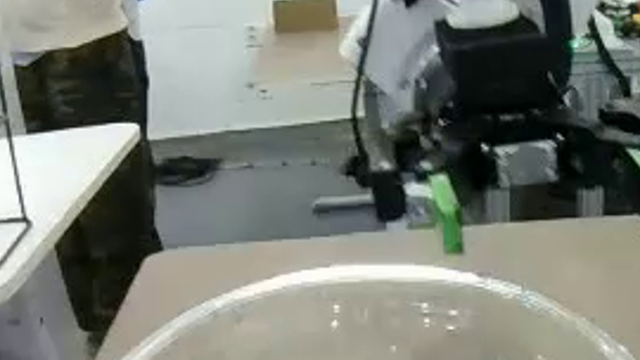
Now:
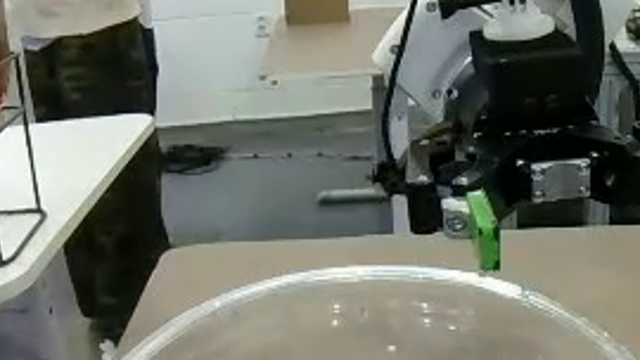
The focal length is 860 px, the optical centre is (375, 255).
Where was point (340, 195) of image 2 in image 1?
[335, 202]
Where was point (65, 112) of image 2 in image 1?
[55, 125]
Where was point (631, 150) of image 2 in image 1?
[595, 132]
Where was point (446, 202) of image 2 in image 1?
[410, 188]
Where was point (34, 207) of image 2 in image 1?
[19, 216]
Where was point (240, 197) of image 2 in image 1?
[234, 207]
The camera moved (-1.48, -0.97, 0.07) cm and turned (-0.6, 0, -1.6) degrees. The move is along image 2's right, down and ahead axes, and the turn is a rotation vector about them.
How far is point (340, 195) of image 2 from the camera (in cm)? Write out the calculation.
Same point in image 1: (335, 202)
Lens distortion: small
With the camera's turn undone = (335, 202) rotated by (0.6, 0, 1.6) degrees = (337, 192)
Disparity in x = 337 - 340 = -3 px, too small to triangulate
Depth ≈ 340.9 cm
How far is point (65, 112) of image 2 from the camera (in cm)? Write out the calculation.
Same point in image 1: (55, 125)
Lens distortion: too large to triangulate
Depth ≈ 195.7 cm
